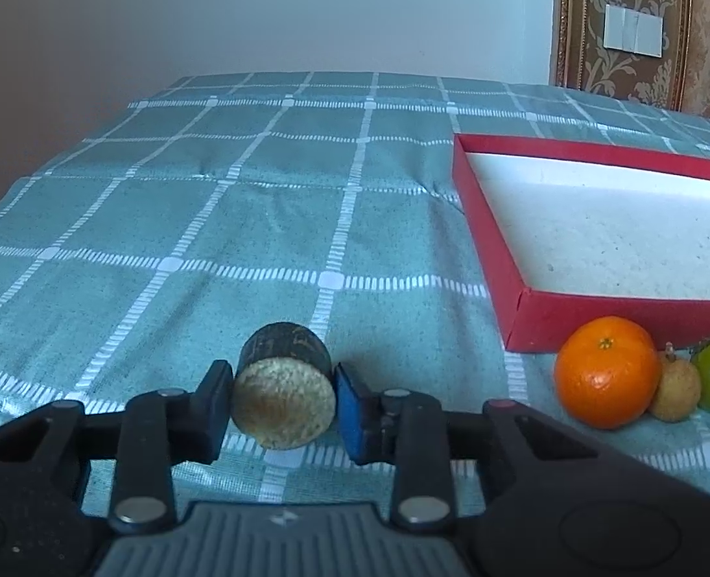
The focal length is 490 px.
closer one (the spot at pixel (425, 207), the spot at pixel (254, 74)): spot at pixel (425, 207)
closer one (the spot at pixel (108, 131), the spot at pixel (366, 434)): spot at pixel (366, 434)
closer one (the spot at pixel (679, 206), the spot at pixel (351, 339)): spot at pixel (351, 339)
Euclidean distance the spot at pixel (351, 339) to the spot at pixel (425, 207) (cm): 12.4
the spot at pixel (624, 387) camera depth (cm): 14.9
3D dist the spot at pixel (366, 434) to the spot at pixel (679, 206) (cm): 34.5
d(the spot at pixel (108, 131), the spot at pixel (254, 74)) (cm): 25.4
